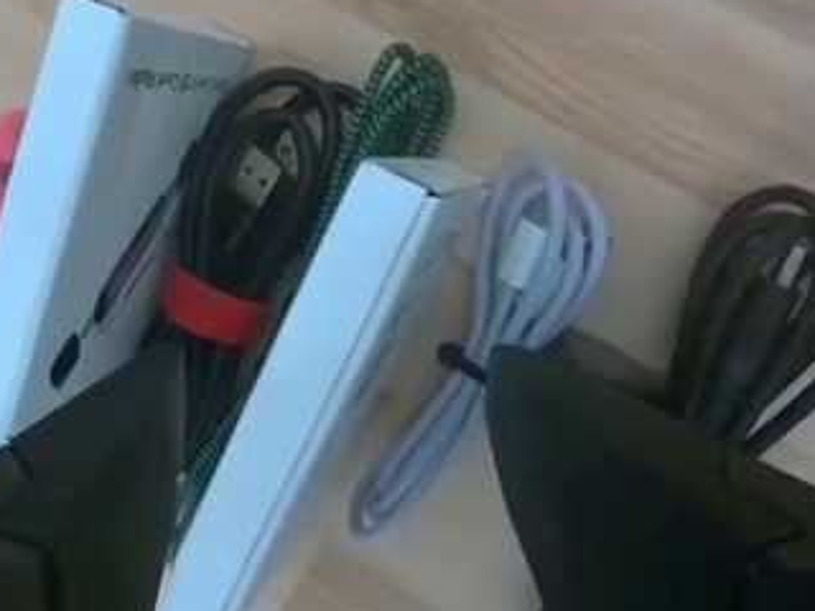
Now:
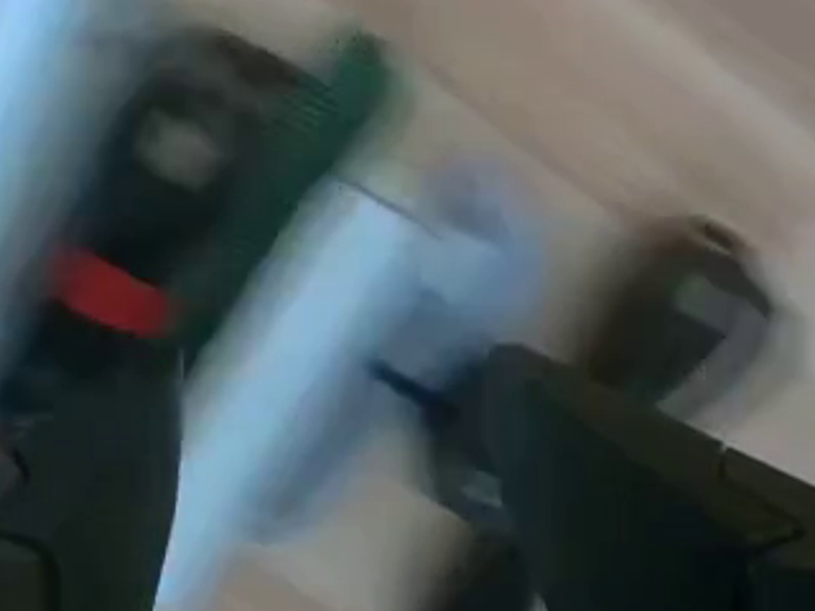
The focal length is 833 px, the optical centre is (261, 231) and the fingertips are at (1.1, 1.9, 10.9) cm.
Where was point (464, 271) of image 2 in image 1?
[530, 258]
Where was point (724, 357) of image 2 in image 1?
[809, 315]
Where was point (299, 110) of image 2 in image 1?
[363, 128]
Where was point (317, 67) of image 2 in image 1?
[373, 87]
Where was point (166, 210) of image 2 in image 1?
[252, 230]
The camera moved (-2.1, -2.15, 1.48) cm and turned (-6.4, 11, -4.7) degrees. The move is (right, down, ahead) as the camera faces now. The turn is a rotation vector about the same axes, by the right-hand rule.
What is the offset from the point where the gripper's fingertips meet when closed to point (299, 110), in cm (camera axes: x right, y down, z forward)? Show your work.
Same point in image 1: (363, 128)
Lens distortion: small
Corrected for the turn = (363, 128) rotated by (6.4, -11, 4.7) degrees = (215, 35)
Parallax in x = 215 - 299 = -84 px
Pixels from centre = 215 - 261 = -46 px
Depth = (focal length · move right - pixels from centre · move ahead) / parallax = (833 · (-2.1) - (-46) · 1.48) / (-84) = (-1749.3 - (-68.08)) / (-84) = -1681.22 / (-84) = 20.0 cm
Right of the camera = (x - centre x) · depth / focal length = (299 - 261) · 20.0 / 833 = 0.9 cm
Down from the camera = (y - centre y) · depth / focal length = (110 - 231) · 20.0 / 833 = -2.9 cm
Offset = (right, down, depth) - fingertips = (0.9, -2.9, 20.0) - (1.1, 1.9, 10.9) = (-0.2, -4.8, 9.1) cm
Is that point where the fingertips would close? no
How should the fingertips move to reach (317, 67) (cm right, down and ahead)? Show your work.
Same point in image 1: (373, 87)
Lens distortion: small
Corrected for the turn = (373, 87) rotated by (6.4, -11, 4.7) degrees = (229, -6)
Parallax in x = 229 - 317 = -88 px
Pixels from centre = 229 - 261 = -32 px
Depth = (focal length · move right - pixels from centre · move ahead) / parallax = (833 · (-2.1) - (-32) · 1.48) / (-88) = (-1749.3 - (-47.36)) / (-88) = -1701.94 / (-88) = 19.3 cm
Right of the camera = (x - centre x) · depth / focal length = (317 - 261) · 19.3 / 833 = 1.3 cm
Down from the camera = (y - centre y) · depth / focal length = (67 - 231) · 19.3 / 833 = -3.8 cm
Offset = (right, down, depth) - fingertips = (1.3, -3.8, 19.3) - (1.1, 1.9, 10.9) = (0.2, -5.7, 8.4) cm
Is that point where the fingertips would close? no
